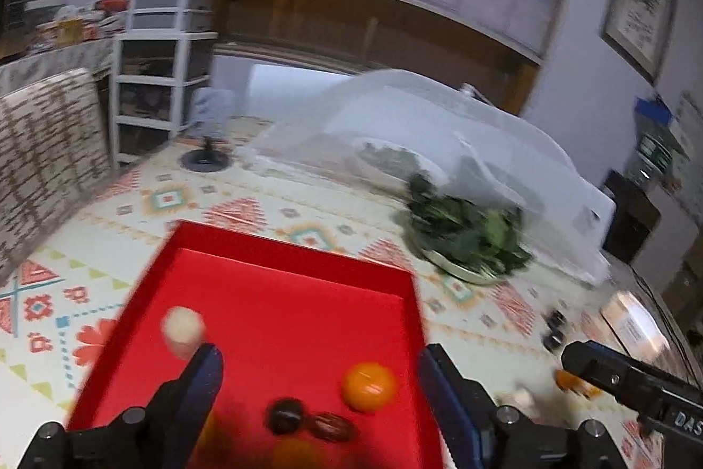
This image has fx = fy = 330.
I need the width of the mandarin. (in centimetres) Approximately 4.0 centimeters.
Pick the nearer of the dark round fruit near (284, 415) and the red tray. The dark round fruit is nearer the lens.
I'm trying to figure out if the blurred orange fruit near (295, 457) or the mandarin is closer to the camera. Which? The blurred orange fruit is closer.
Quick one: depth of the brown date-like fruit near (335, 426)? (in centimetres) I'd estimate 19.3 centimeters.
